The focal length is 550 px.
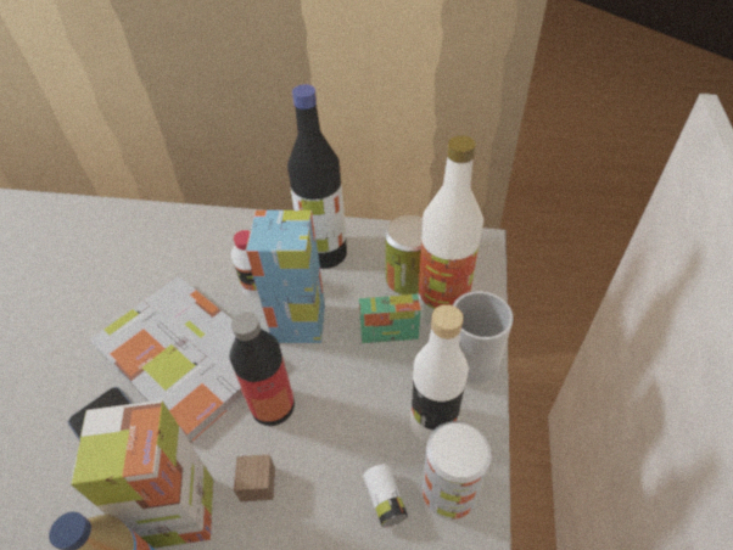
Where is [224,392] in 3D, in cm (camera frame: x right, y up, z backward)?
(-19.0, -15.7, -72.9)

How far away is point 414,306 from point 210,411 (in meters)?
0.306

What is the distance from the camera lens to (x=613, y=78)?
250.7 cm

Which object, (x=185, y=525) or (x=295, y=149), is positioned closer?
(x=185, y=525)

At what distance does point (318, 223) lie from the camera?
0.822 meters

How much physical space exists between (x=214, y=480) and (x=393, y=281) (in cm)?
37.4

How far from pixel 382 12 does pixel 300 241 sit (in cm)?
42.8

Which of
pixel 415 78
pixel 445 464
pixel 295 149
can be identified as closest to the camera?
pixel 445 464

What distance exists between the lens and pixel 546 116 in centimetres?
232.6

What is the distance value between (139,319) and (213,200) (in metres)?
0.467

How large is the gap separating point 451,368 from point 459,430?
0.218 ft

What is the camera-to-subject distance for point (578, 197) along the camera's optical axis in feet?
6.495

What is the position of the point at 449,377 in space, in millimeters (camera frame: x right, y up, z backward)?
(89, -110, -584)

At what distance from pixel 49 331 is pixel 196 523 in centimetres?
43.4

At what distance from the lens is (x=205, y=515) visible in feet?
2.025

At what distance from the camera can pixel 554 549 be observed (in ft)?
3.988

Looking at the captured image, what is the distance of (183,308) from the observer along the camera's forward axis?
82.6 centimetres

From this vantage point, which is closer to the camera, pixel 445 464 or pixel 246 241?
pixel 445 464

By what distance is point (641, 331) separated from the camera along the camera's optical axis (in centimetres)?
85.3

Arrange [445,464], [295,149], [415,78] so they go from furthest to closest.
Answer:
[415,78]
[295,149]
[445,464]

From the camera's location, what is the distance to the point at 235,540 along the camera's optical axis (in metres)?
0.627

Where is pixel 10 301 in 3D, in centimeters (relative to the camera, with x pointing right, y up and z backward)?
(-57.6, -4.2, -87.6)
